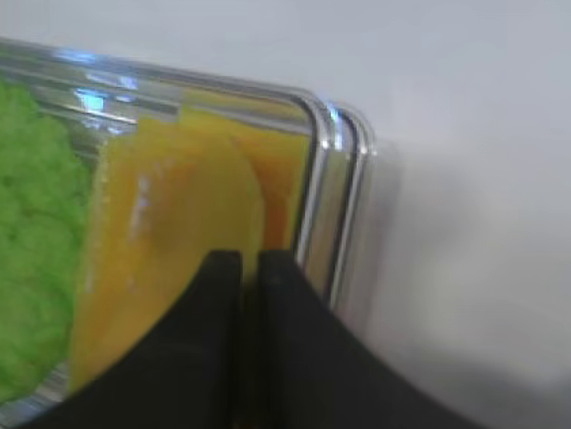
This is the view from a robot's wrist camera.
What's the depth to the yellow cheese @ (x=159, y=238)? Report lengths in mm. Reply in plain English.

In camera coordinates, the yellow cheese @ (x=159, y=238) has a depth of 165 mm.

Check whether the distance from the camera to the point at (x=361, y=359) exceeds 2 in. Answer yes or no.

Yes.

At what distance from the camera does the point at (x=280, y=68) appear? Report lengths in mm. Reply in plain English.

The z-distance from the camera to the point at (x=280, y=68) is 209 mm.

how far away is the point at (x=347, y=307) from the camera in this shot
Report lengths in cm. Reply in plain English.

The range from the camera to the point at (x=347, y=307) is 20.1 cm.

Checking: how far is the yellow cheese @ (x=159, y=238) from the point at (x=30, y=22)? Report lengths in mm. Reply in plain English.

Going straight from the yellow cheese @ (x=159, y=238) to the point at (x=30, y=22) covers 141 mm.

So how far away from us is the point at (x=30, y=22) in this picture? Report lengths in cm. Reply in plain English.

The point at (x=30, y=22) has a depth from the camera of 25.6 cm.

